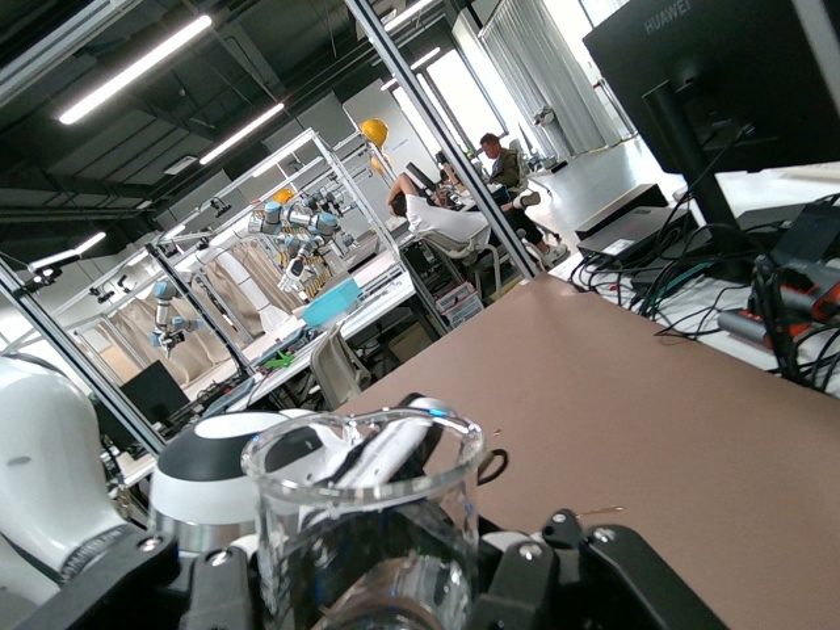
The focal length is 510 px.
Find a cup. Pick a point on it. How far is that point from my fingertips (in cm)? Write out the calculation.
Where the fingertips would meet: pixel (389, 501), depth ≈ 16.4 cm
Cup: pixel (369, 517), depth ≈ 9.5 cm
Ahead = object depth − fingertip depth = 9.5 − 16.4 = -6.9 cm
Right of the fingertips ≈ 0.1 cm
Down from the fingertips ≈ -2.2 cm
Straight-line distance = √(ahead² + right² + down²) = √((-6.9)² + 0.1² + (-2.2)²) = 7.2 cm
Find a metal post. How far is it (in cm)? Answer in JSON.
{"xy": [477, 189], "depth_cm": 132.0}
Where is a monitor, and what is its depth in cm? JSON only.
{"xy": [701, 71], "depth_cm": 73.2}
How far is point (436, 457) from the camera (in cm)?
12.7
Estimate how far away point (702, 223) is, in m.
1.017
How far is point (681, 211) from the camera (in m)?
1.045
